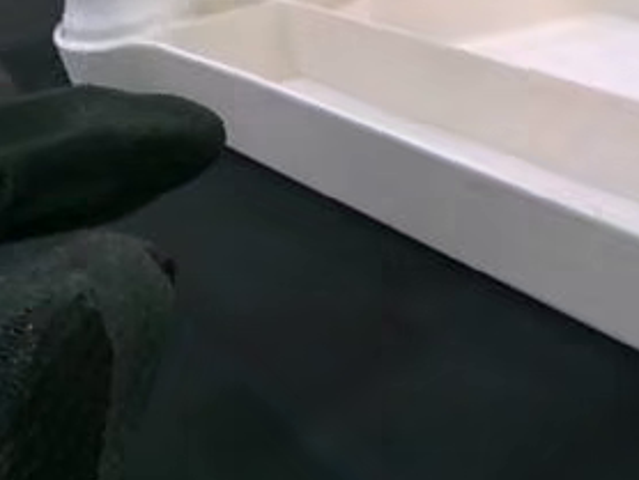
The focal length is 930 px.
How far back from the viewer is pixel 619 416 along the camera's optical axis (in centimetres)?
20.4

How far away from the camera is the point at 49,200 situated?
20.0 centimetres

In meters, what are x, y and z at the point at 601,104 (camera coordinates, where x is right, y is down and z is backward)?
(0.075, -0.036, -0.239)

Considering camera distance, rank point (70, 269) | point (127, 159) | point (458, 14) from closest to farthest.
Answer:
point (70, 269)
point (127, 159)
point (458, 14)

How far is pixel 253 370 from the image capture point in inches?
9.33

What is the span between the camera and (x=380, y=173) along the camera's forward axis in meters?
0.262

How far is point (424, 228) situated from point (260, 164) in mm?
76

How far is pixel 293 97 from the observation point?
0.276 m

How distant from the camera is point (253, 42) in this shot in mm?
350

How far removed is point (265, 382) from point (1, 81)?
0.243 meters

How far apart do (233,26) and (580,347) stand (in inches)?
7.47

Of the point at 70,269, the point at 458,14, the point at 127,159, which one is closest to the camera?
the point at 70,269

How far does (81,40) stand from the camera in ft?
1.218

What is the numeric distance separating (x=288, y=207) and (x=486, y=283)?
0.072m

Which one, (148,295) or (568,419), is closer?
(148,295)

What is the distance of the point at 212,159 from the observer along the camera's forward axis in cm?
21.9

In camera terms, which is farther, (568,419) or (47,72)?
(47,72)

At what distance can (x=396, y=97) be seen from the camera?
0.304m

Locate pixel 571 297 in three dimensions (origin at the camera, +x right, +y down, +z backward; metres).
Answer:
(0.062, 0.014, -0.227)

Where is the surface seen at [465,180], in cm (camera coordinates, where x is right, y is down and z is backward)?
(3.8, -1.5, -23.5)

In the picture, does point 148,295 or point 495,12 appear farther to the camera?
point 495,12

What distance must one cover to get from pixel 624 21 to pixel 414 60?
114 millimetres
